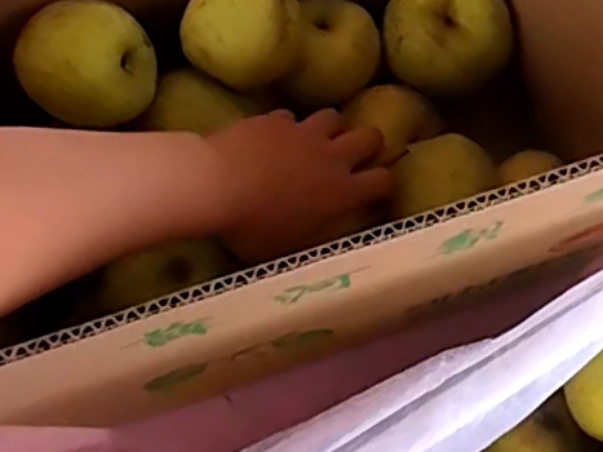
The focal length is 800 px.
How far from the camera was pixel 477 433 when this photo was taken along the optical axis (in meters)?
0.335

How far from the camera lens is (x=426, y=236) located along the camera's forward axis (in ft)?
0.999

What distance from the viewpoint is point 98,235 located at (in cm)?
32.3

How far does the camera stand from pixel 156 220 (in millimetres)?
348

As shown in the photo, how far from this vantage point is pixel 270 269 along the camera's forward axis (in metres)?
0.276

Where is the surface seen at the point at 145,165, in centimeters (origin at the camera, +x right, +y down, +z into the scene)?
(-6.5, -2.6, 35.0)

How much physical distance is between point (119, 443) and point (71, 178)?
362 millimetres

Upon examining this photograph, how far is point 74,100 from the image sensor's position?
48.8cm

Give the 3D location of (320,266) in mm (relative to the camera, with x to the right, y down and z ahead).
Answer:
(8, 14, 283)

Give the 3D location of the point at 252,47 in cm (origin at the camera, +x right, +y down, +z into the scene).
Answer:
(-2.9, -11.2, 50.7)

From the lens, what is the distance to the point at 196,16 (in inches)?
19.89

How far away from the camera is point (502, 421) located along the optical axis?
0.342m

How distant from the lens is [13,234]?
0.286 m
